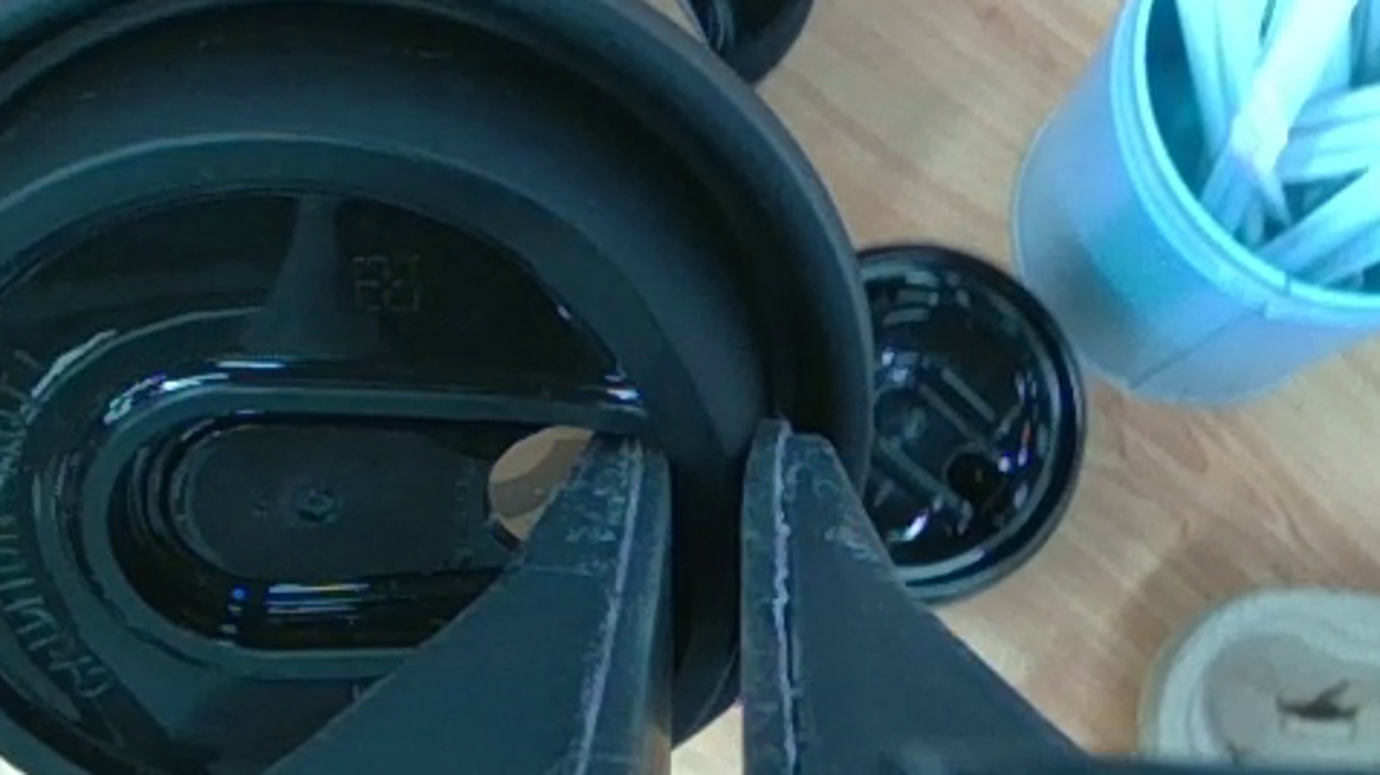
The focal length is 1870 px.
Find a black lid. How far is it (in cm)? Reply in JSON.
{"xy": [970, 478], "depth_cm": 46.9}
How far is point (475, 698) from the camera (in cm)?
9.1
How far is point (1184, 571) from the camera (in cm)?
53.9
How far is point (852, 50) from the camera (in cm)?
57.2
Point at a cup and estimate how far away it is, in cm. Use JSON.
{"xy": [1190, 319], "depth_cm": 44.9}
